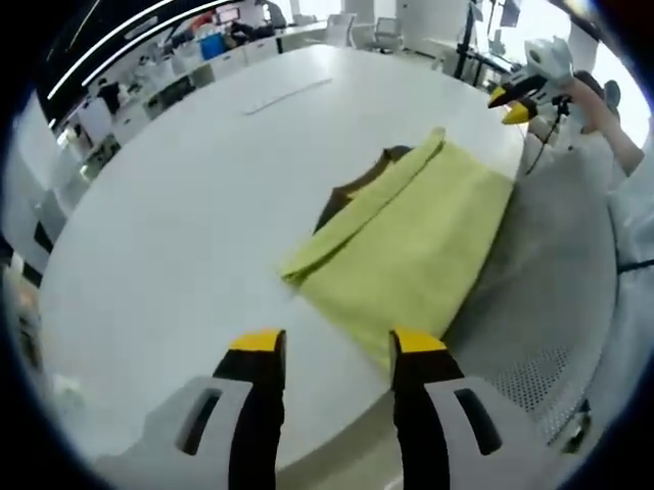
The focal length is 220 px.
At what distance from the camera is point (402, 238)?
24.6cm

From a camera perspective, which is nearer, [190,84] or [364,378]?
[364,378]

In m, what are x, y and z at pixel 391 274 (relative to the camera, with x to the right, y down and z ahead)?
(0.060, 0.035, 0.225)

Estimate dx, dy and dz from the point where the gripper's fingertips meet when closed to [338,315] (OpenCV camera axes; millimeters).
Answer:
(6, 27, 91)

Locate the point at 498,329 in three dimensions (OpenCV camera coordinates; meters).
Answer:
(0.196, 0.107, 0.192)

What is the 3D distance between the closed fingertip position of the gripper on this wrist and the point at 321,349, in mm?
99

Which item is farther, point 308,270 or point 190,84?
point 190,84

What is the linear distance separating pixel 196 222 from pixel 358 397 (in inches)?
12.82

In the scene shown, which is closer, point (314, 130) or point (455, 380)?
point (455, 380)

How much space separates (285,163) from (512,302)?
0.396 meters

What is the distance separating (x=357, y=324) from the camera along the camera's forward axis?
0.208 m

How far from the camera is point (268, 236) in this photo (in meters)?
0.270

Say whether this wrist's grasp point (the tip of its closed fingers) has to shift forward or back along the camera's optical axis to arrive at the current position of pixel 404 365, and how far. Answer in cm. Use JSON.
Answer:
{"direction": "back", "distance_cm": 4.7}

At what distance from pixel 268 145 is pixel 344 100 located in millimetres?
229

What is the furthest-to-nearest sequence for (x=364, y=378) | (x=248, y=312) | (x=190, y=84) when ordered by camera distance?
(x=190, y=84) > (x=248, y=312) > (x=364, y=378)

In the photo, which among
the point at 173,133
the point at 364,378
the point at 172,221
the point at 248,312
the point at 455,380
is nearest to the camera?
the point at 455,380

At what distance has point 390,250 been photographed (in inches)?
9.45

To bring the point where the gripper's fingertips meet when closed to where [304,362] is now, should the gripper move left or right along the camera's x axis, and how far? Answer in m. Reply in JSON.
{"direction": "left", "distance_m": 0.030}

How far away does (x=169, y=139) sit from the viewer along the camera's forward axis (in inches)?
17.93

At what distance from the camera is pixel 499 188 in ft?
0.893

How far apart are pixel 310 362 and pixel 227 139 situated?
0.453 m

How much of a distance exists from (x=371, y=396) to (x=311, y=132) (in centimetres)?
42.4

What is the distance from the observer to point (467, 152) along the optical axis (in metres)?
0.326

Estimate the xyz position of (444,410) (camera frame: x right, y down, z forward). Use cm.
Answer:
(3.5, 5.5, 4.7)

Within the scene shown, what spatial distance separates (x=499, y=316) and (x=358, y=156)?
31.3cm

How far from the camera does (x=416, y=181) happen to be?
296 mm

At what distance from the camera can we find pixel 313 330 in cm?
21.2
